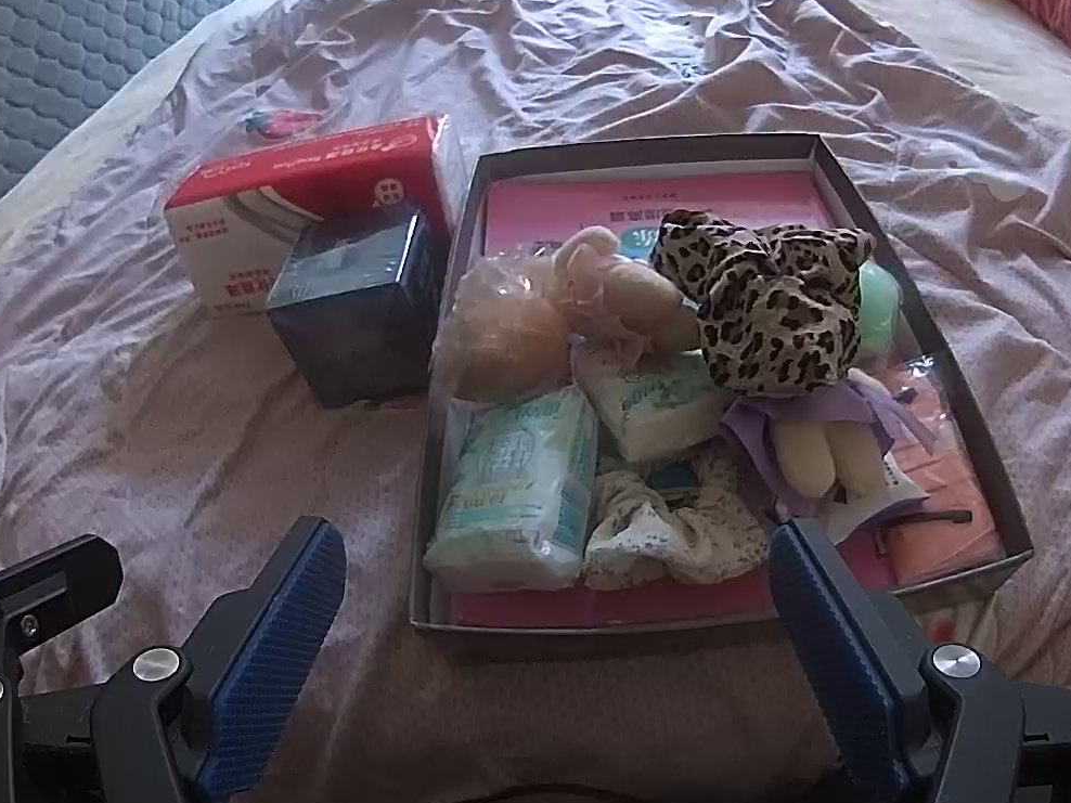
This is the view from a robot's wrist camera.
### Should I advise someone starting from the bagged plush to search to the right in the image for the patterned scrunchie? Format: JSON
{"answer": "yes"}

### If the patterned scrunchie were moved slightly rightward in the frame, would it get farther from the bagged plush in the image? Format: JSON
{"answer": "yes"}

